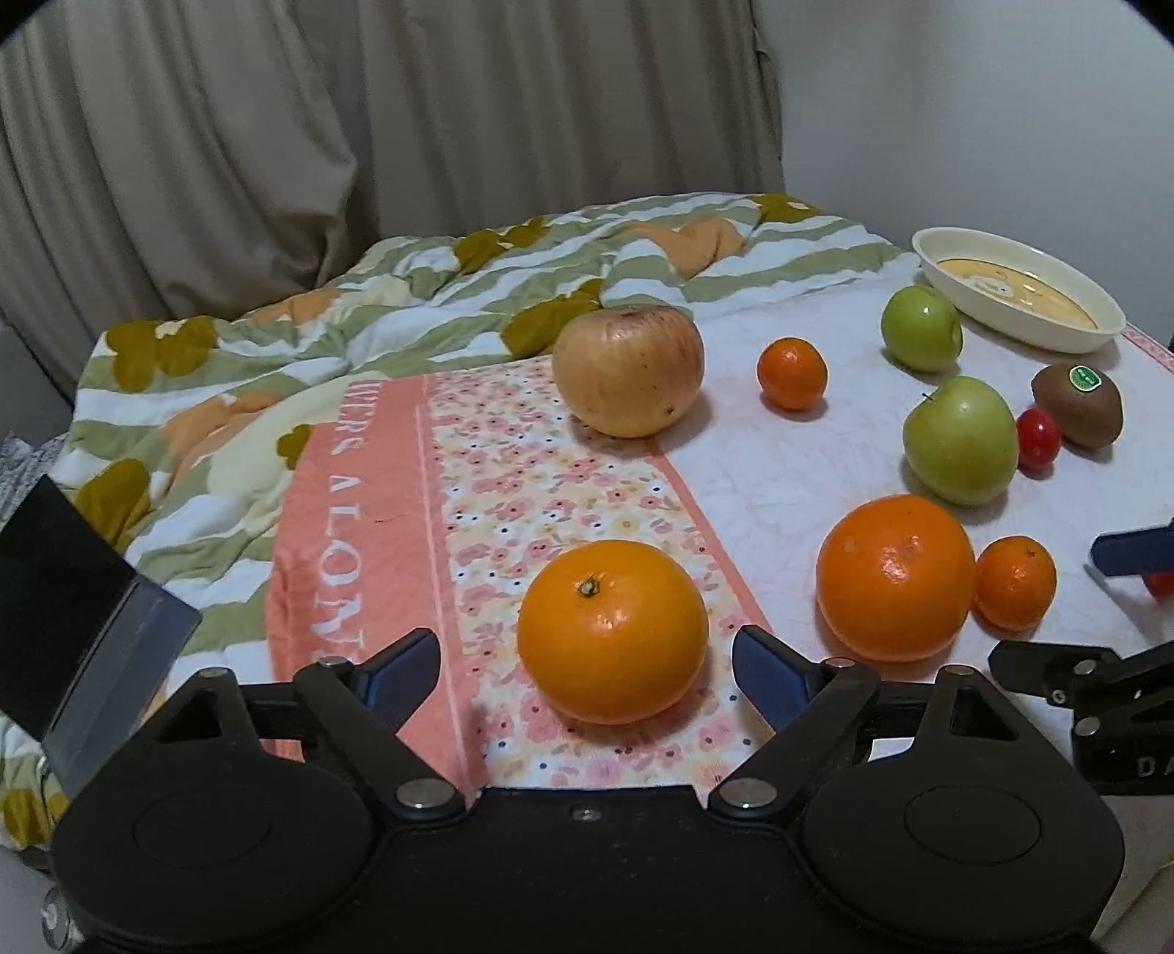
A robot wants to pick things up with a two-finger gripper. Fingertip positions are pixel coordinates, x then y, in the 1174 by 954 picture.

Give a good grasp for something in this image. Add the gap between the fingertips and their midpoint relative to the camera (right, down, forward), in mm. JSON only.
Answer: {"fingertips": [[910, 401], [1028, 522]], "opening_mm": 87, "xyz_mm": [168, -24, 200]}

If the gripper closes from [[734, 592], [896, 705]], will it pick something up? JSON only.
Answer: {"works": false, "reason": "slips"}

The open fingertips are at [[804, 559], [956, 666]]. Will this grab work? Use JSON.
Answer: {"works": true}

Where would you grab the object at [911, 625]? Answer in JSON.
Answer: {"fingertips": [[793, 554], [980, 648]]}

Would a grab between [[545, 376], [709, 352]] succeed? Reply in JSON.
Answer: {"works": true}

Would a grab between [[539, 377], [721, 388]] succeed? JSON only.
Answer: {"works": true}

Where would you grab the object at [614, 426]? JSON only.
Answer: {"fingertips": [[543, 385], [721, 371]]}

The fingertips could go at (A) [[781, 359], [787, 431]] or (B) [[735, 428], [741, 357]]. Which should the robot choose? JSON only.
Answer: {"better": "A", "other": "slips"}

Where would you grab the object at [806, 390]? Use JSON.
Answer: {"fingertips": [[732, 389], [847, 396]]}

